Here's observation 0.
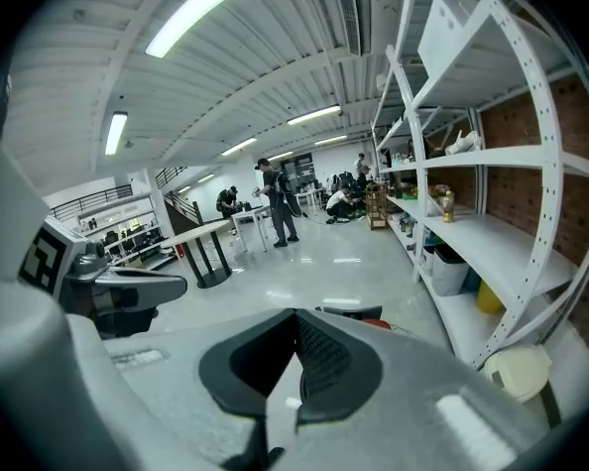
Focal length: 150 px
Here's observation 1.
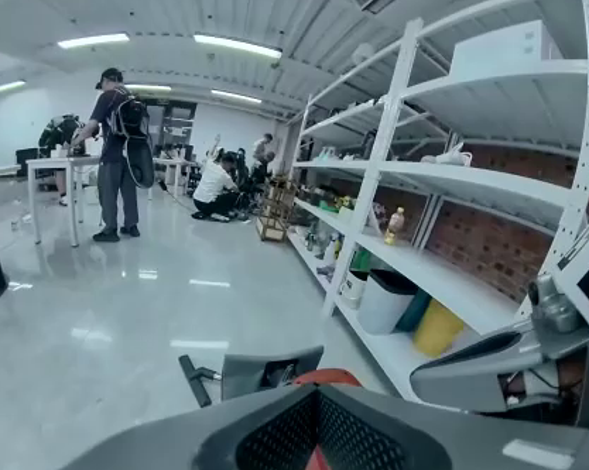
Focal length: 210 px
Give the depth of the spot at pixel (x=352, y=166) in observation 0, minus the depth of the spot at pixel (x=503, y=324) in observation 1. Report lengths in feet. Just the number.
14.6

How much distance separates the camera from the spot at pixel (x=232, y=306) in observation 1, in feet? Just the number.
4.1

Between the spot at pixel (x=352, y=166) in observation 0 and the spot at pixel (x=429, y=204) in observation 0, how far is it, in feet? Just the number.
14.9

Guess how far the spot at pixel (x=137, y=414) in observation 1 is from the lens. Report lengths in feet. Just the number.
1.6

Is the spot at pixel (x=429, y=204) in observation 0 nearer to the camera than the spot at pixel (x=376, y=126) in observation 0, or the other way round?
spot at pixel (x=429, y=204) in observation 0

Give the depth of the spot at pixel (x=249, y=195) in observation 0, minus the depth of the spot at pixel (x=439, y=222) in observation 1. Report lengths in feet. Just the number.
11.6

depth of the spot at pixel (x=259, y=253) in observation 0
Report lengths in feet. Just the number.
8.5

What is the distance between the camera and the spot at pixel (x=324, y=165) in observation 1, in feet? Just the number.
6.2

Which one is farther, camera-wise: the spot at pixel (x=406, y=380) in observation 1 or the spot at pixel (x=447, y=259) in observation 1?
spot at pixel (x=447, y=259) in observation 1

